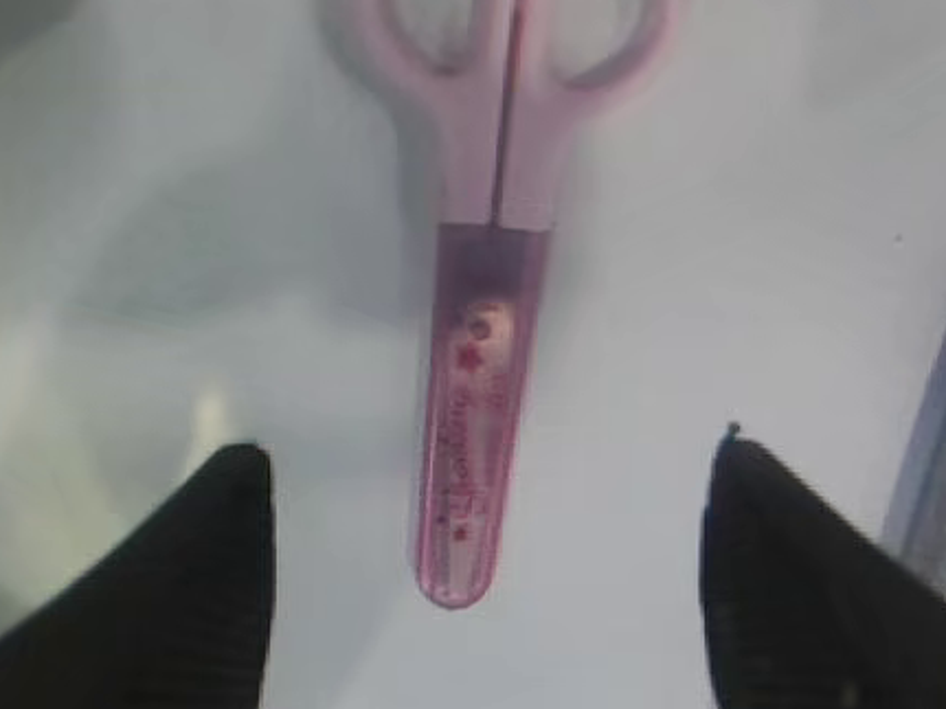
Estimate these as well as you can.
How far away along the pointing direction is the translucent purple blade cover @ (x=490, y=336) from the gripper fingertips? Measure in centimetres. 6.4 centimetres in the pointing direction.
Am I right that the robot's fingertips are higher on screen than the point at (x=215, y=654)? Yes.
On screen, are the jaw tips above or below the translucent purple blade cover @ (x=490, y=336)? In the camera image, the jaw tips are below the translucent purple blade cover @ (x=490, y=336).
